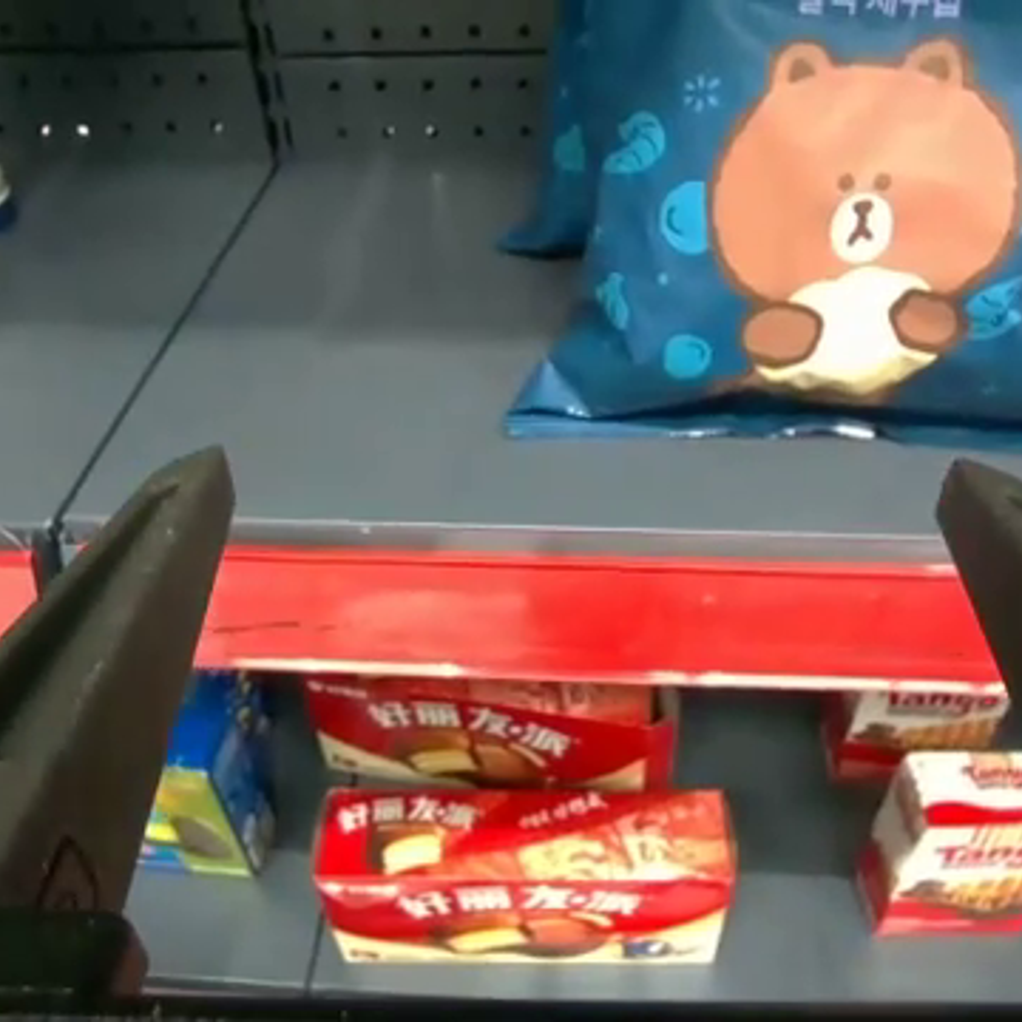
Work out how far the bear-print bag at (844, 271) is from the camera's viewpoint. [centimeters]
26.4 cm, roughly.

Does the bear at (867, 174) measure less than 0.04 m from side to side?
No

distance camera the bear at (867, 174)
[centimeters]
Depth: 25.6 cm.

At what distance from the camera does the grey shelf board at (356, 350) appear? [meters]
Estimated at 0.367 m.

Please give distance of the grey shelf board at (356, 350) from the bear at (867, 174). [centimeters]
Around 19.8 cm.

